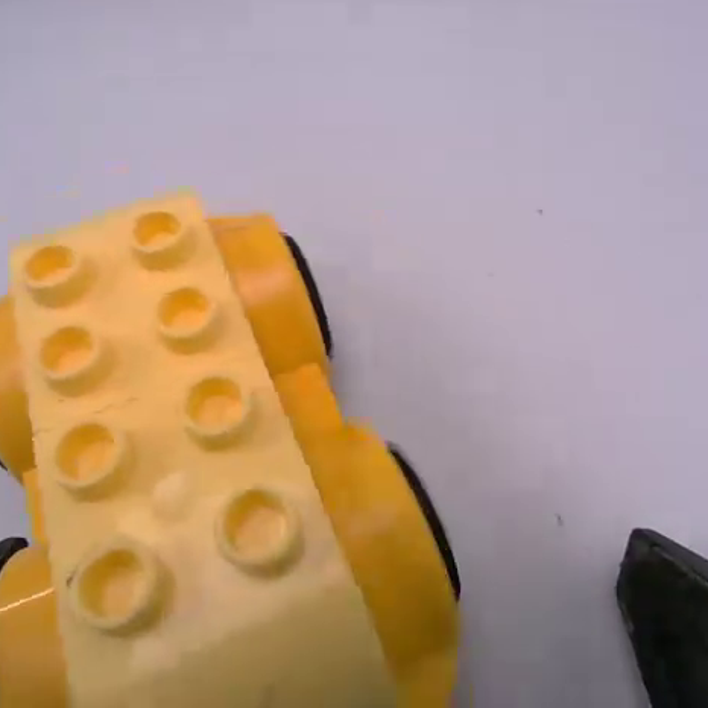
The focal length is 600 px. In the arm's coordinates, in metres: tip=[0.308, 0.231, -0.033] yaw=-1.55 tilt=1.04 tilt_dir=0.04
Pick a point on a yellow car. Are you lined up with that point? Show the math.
Yellow car: at (173, 451)
Where the gripper would land, going straight down: (329, 568)
Offset right in the picture ≈ -0.018 m
Offset up in the picture ≈ 0.006 m
Picture right, in the arm's axes = (cos(yaw), sin(yaw)) = (cos(-1.55), sin(-1.55)) = (0.021, -1.000)
Picture up, in the arm's axes = (-sin(yaw), cos(yaw)) = (1.000, 0.021)
Move = offset right * picture right + offset up * picture up = -0.018 * (0.021, -1.000) + 0.006 * (1.000, 0.021) = (0.006, 0.018) m
New position = tip + move = (0.308, 0.231) + (0.006, 0.018) = (0.314, 0.249) m
Distance to move = sqrt(0.006^2 + 0.018^2) = 0.019 m
Lined up (within 0.02 m)? 0.019 < 0.02, so yes
